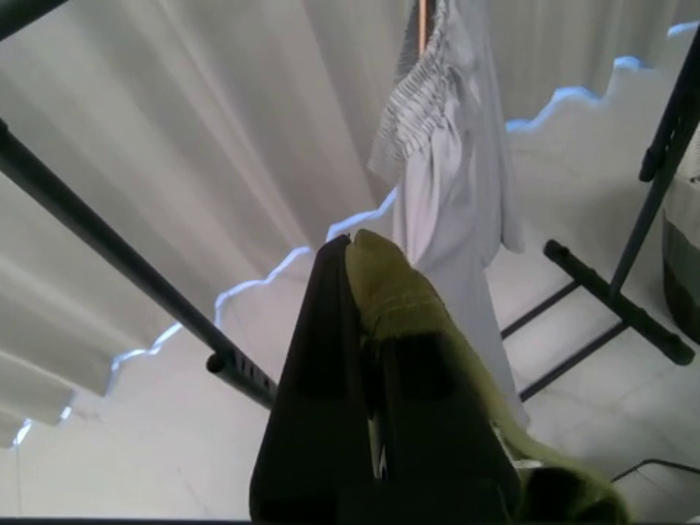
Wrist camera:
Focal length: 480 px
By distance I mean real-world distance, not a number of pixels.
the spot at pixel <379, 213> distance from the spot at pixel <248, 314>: 0.52 m.
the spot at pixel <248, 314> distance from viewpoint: 1.45 m.
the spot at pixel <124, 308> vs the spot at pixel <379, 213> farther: The spot at pixel <379, 213>.
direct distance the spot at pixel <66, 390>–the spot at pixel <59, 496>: 0.30 m.
